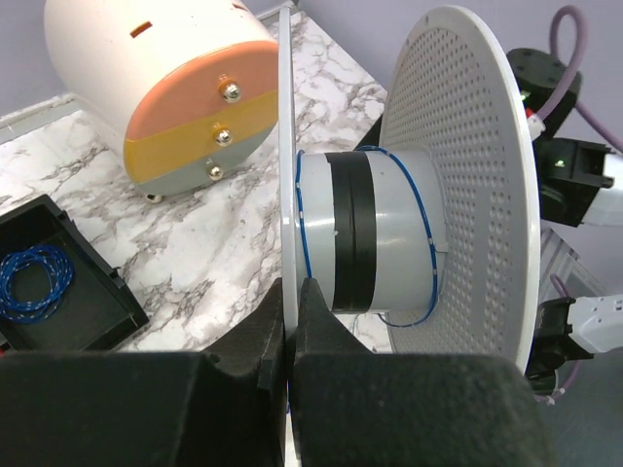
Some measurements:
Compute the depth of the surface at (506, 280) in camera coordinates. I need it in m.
0.120 m
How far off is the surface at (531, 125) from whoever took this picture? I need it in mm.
325 mm
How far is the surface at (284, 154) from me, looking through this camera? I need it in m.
0.103 m
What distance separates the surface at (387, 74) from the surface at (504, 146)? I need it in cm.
79.9 cm
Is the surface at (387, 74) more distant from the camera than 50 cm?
yes
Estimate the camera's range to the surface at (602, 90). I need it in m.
0.610 m
